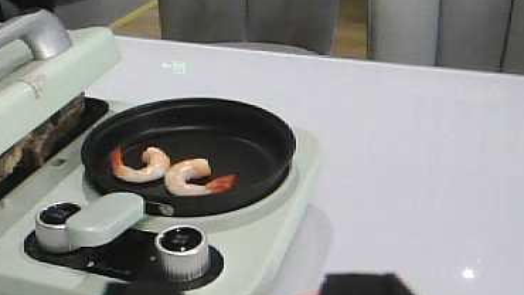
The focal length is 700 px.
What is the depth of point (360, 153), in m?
0.684
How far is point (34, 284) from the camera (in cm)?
42.1
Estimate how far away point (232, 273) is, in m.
0.423
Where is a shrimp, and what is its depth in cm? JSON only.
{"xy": [193, 168], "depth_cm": 52.8}
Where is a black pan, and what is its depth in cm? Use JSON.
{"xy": [244, 139], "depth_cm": 59.0}
